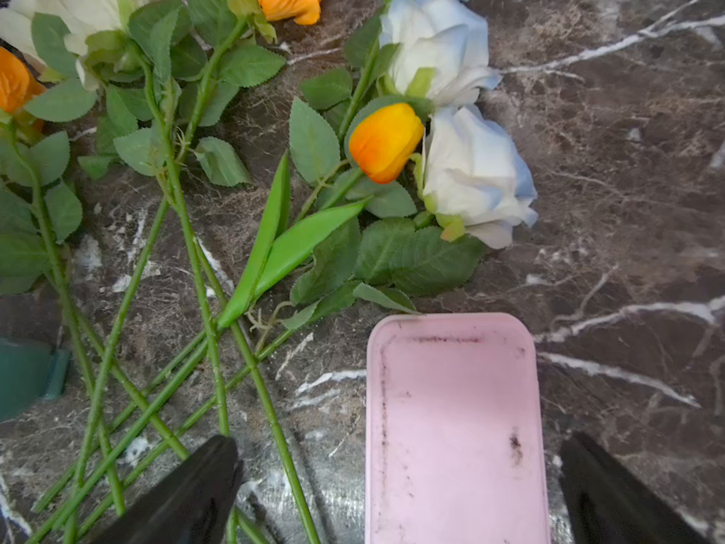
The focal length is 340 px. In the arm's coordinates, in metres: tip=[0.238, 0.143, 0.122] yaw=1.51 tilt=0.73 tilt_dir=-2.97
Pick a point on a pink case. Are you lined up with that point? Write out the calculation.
Pink case: at (457, 429)
Where the gripper would land if lowered vertically: (428, 407)
Gap right in the picture ≈ 0.015 m
Gap up in the picture ≈ -0.009 m
Picture right, in the arm's axes = (cos(yaw), sin(yaw)) = (cos(1.51), sin(1.51)) = (0.061, 0.998)
Picture up, in the arm's axes = (-sin(yaw), cos(yaw)) = (-0.998, 0.061)
Move = gap right * picture right + gap up * picture up = 0.015 * (0.061, 0.998) + (-0.009) * (-0.998, 0.061) = (0.010, 0.014) m
Goal = tip + move = (0.238, 0.143) + (0.010, 0.014) = (0.248, 0.157) m
Length of the move = sqrt(0.010^2 + 0.014^2) = 0.017 m
Lined up (within 0.02 m)? 0.017 < 0.02, so yes
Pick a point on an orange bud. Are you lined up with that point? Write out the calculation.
Orange bud: at (384, 140)
Where the gripper would land if lowered vertically: (428, 407)
Gap right in the picture ≈ -0.020 m
Gap up in the picture ≈ 0.137 m
Picture right, in the arm's axes = (cos(yaw), sin(yaw)) = (cos(1.51), sin(1.51)) = (0.061, 0.998)
Picture up, in the arm's axes = (-sin(yaw), cos(yaw)) = (-0.998, 0.061)
Move = gap right * picture right + gap up * picture up = -0.020 * (0.061, 0.998) + 0.137 * (-0.998, 0.061) = (-0.138, -0.012) m
Goal = tip + move = (0.238, 0.143) + (-0.138, -0.012) = (0.100, 0.131) m
Length of the move = sqrt((-0.138)^2 + (-0.012)^2) = 0.139 m
Lined up (within 0.02 m)? 0.139 >= 0.02, so no
